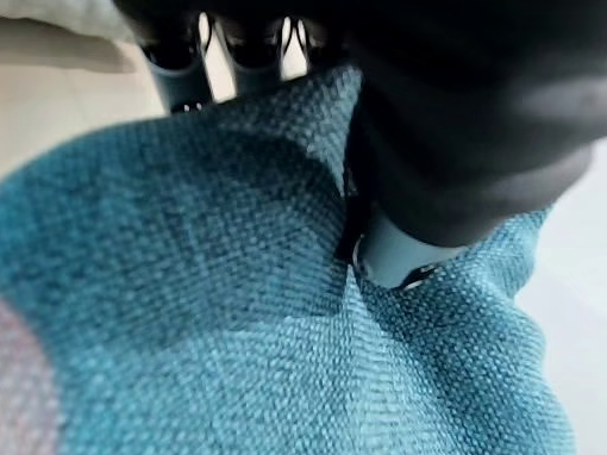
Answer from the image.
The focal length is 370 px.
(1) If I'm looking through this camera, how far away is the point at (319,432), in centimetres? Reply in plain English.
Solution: The camera is separated from the point at (319,432) by 8.6 cm.
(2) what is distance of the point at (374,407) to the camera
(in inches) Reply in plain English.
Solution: The distance between the lens and the point at (374,407) is 3.7 in.
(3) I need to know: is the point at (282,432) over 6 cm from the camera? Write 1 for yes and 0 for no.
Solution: 1
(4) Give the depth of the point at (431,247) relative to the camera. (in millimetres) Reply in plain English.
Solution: Along the camera's viewing axis, the point at (431,247) is 80 mm out.
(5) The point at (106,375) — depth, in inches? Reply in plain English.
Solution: The point at (106,375) appears at a camera distance of 2.6 in.
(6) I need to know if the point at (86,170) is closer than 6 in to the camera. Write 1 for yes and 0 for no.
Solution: 1
